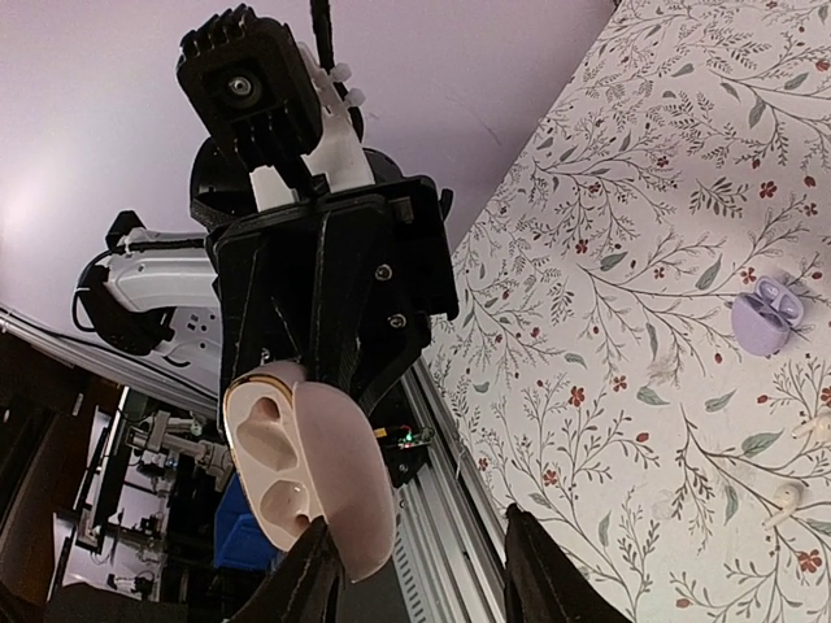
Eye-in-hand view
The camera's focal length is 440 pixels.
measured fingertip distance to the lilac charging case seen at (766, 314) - 10.8 in
